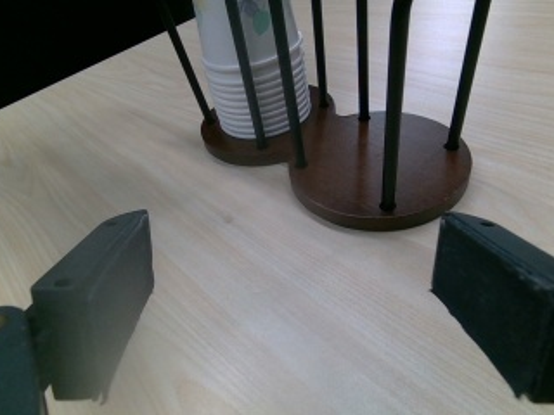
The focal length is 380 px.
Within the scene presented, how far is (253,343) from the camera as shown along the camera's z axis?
0.554 feet

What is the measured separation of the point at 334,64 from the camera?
0.370 metres

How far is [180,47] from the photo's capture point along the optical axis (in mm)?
262

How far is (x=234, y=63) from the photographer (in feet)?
0.776

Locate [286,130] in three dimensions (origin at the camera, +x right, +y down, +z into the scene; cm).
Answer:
(0.6, -5.5, 27.1)

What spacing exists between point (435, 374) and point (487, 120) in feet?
0.616

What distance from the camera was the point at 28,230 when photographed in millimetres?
257

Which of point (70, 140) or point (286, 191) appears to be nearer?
point (286, 191)

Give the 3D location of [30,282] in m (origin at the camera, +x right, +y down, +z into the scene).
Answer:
(-0.149, 0.045, 0.219)

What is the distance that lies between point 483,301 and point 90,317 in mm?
78

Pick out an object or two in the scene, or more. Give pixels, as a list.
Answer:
- brown two-place holder (378, 168)

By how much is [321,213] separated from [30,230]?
20.4 centimetres

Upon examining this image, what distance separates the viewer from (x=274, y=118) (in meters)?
0.262

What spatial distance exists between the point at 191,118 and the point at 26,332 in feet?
0.989

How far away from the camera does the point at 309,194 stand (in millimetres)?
220

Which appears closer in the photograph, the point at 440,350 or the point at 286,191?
the point at 440,350

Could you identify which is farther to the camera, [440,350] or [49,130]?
[49,130]

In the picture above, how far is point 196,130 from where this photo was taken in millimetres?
321
